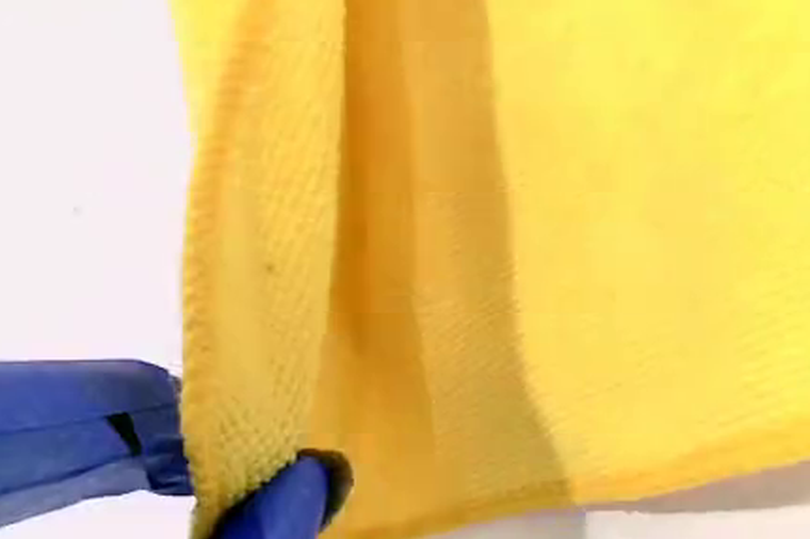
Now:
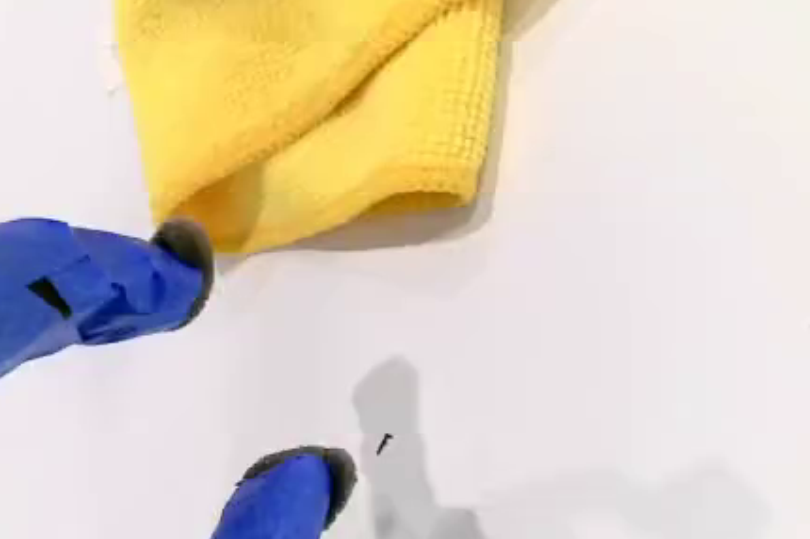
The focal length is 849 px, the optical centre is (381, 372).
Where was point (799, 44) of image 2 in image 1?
out of view
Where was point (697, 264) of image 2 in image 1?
out of view
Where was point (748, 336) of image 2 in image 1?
out of view
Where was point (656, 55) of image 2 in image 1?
out of view
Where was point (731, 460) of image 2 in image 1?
out of view
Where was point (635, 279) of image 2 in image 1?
out of view
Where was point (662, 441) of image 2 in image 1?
out of view
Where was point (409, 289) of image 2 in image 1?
out of view
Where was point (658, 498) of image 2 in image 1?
out of view
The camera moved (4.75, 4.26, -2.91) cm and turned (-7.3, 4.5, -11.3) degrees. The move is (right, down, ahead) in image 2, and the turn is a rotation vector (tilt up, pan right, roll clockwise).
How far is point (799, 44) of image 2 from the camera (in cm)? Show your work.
Same point in image 1: out of view, so can't triangulate
Estimated depth: about 14.0 cm
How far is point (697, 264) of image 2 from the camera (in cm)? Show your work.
Same point in image 1: out of view, so can't triangulate
Estimated depth: about 15.0 cm
